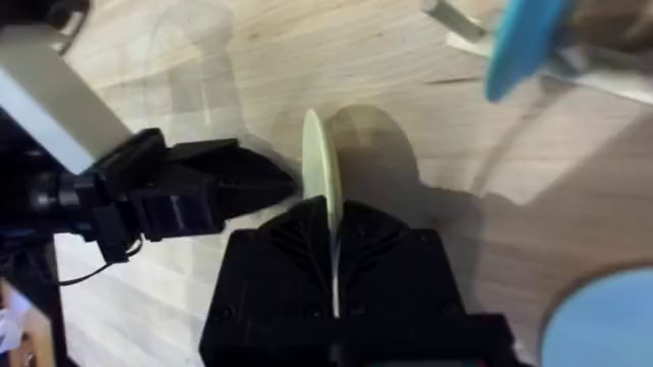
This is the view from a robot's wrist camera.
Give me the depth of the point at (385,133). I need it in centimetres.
24.2 cm
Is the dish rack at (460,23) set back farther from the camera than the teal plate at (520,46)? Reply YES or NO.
YES
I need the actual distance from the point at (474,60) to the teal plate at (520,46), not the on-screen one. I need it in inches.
4.2 in
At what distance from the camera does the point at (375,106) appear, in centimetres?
24.3 cm
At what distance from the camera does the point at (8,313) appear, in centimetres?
128.8 cm
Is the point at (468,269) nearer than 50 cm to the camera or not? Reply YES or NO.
YES
